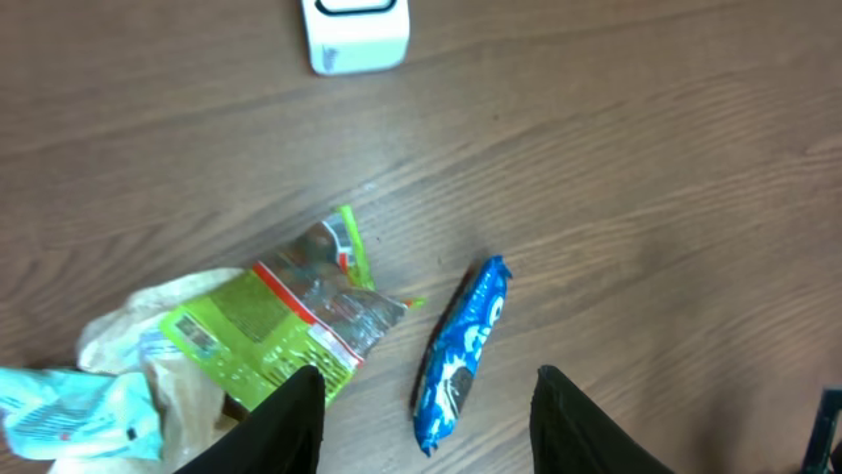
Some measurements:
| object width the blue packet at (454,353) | 1.8 in |
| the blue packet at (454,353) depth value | 15.4 in |
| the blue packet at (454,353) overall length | 7.3 in |
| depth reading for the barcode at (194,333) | 13.1 in |
